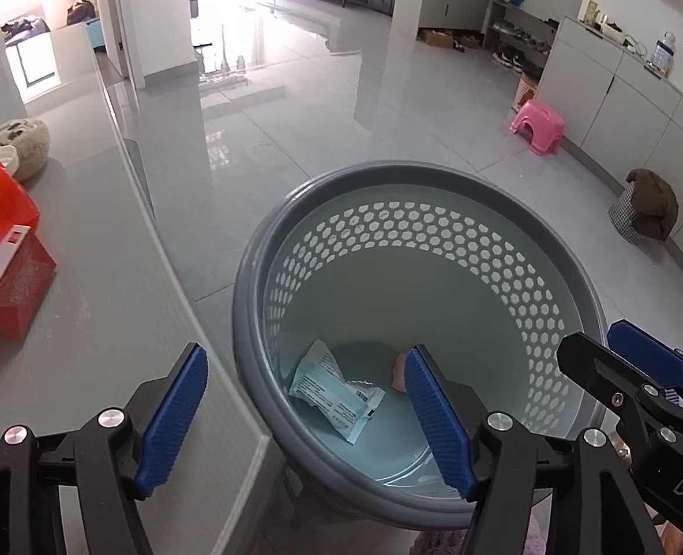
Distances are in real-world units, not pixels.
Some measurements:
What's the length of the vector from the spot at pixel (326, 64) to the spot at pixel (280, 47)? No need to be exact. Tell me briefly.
Around 0.5 m, point to point.
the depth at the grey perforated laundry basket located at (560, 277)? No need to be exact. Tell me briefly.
That's 0.2 m.
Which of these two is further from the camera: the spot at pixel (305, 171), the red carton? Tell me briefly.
The spot at pixel (305, 171), I'd say.
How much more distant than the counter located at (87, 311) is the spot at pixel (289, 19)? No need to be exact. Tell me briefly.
2.7 m, approximately.
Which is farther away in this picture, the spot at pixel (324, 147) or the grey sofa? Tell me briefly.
I can't see the grey sofa here.
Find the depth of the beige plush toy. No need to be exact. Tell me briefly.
Maybe 0.2 m.
